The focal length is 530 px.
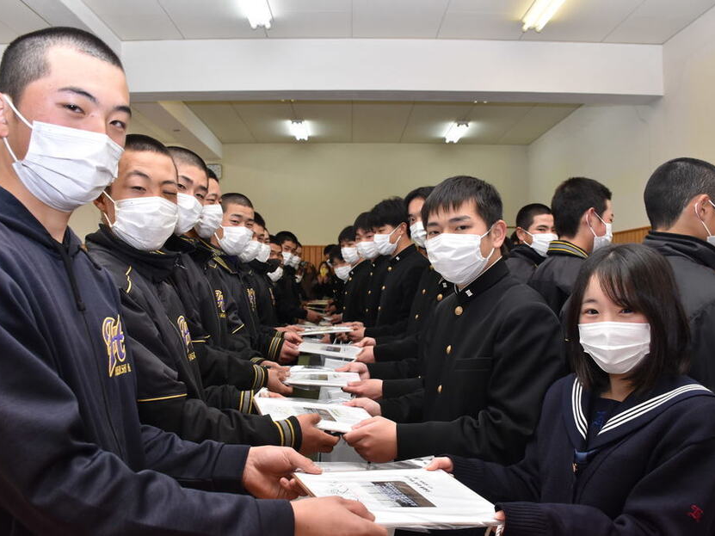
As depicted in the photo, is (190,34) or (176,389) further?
(190,34)

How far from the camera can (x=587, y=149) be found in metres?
10.6

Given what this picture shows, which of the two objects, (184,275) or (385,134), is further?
(385,134)

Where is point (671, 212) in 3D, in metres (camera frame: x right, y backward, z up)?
(1.47, -2.53, 0.26)

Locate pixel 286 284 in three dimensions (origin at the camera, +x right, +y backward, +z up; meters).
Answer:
(-1.38, -10.43, -0.32)

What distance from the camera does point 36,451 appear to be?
0.95m

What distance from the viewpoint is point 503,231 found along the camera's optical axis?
2.42 m

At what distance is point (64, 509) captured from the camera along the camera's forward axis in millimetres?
980

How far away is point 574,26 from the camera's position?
7.36 metres

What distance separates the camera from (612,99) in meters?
8.14

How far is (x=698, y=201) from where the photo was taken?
2460 millimetres

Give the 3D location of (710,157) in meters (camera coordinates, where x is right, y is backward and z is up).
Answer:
(4.45, -6.82, 1.39)

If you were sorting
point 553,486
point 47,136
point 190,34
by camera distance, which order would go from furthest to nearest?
point 190,34, point 553,486, point 47,136

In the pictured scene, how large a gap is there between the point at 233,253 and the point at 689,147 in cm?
630

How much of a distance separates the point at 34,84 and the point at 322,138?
12.8 m

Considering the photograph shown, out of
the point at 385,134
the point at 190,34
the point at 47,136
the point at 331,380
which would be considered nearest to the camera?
the point at 47,136

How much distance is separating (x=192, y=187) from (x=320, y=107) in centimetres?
841

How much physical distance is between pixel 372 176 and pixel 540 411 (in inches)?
492

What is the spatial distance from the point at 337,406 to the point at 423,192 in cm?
263

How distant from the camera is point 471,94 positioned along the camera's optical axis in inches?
312

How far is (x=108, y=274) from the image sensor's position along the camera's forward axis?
5.03 ft

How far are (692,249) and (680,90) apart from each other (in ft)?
21.2
